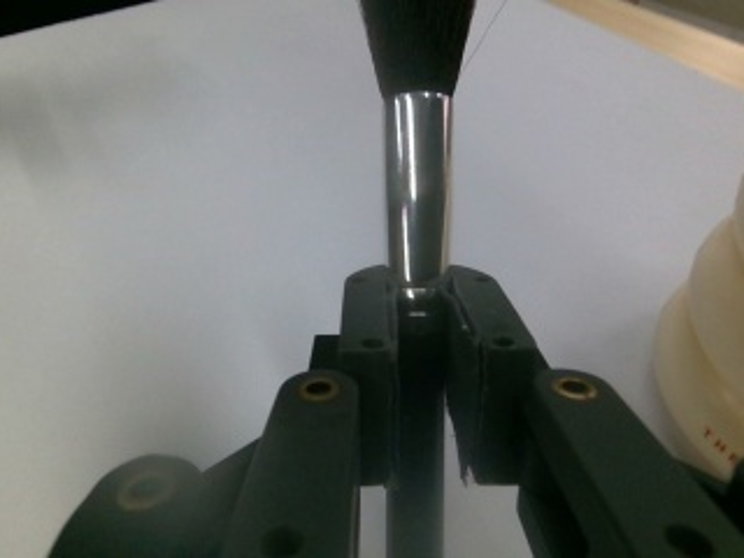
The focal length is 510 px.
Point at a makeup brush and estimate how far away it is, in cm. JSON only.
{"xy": [415, 29], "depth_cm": 8.1}
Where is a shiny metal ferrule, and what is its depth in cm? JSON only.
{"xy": [417, 110], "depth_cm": 8.1}
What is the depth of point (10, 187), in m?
0.302
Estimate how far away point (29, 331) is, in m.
0.228
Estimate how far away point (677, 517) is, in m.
0.047
